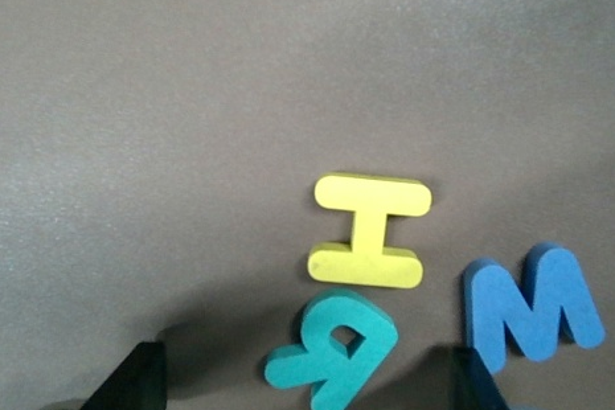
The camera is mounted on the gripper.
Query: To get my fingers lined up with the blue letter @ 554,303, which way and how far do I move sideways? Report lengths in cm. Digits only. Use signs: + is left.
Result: -7.1
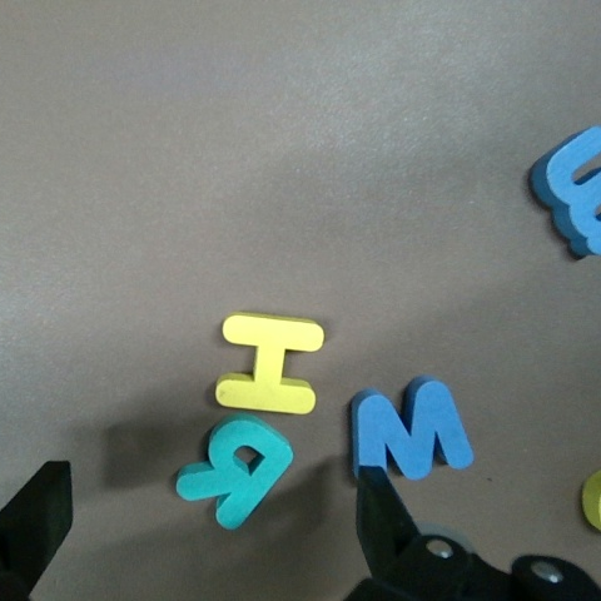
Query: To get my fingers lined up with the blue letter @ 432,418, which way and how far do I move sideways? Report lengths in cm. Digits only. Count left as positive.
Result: -7.1
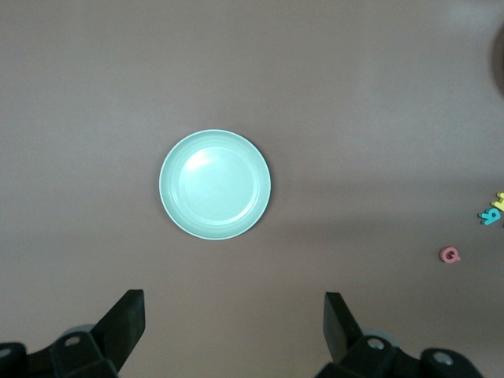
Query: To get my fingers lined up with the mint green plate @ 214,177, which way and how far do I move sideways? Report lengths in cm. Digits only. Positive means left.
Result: 6.4
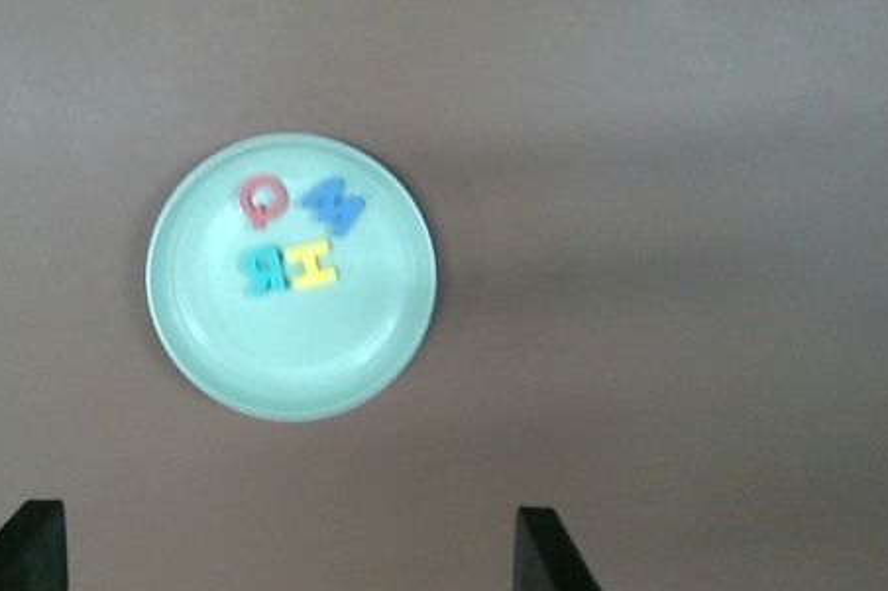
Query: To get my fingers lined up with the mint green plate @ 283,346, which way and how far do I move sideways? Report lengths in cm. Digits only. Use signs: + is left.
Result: 3.1
